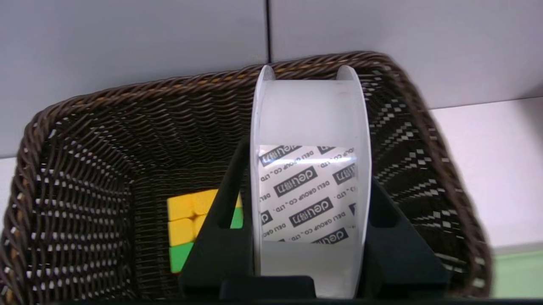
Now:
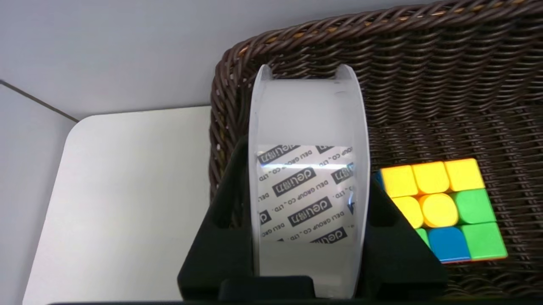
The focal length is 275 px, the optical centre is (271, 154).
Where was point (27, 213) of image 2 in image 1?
out of view
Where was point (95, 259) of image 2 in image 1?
out of view
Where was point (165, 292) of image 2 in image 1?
out of view
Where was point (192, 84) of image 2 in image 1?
hidden
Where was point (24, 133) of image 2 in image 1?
out of view
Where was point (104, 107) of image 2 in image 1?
out of view
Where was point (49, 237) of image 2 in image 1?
out of view
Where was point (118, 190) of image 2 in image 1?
out of view
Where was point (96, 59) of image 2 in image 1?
out of view
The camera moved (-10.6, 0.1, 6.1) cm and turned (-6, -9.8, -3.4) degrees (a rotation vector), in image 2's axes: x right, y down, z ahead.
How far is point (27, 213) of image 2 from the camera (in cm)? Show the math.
Same point in image 1: out of view, so can't triangulate
Depth by eye ~ 26.5 cm
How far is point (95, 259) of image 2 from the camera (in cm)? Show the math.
Same point in image 1: out of view, so can't triangulate
Depth by eye ~ 25.5 cm
